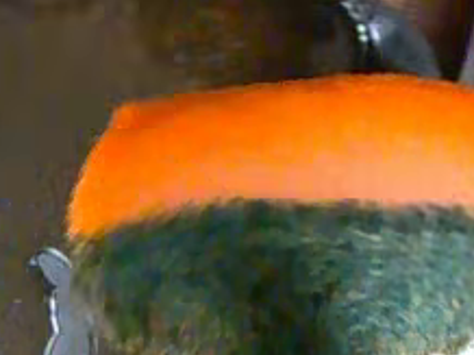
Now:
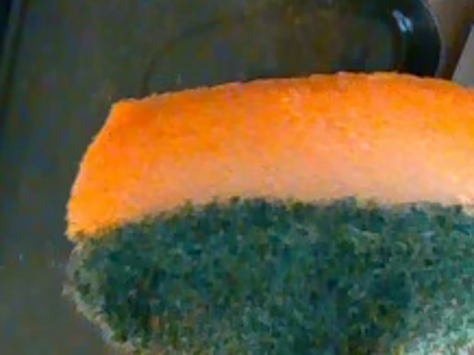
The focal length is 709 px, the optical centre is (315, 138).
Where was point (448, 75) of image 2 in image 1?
[447, 76]
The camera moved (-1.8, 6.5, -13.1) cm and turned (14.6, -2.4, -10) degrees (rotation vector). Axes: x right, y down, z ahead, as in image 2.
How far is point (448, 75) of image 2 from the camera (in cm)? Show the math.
In image 1: (447, 76)
Lens distortion: small
With the camera's turn undone = (447, 76) rotated by (-14.6, 2.4, 10) degrees = (473, 285)
Shift in y = 285 - 75 = 210 px
Pixels from centre = 285 - 138 = 147 px
Depth = (focal length × move down - pixels from centre × move ahead) / shift = (709 × 6.5 - 147 × (-13.1)) / 210 = (4608.5 - (-1925.7)) / 210 = 6534.2 / 210 = 31.1 cm
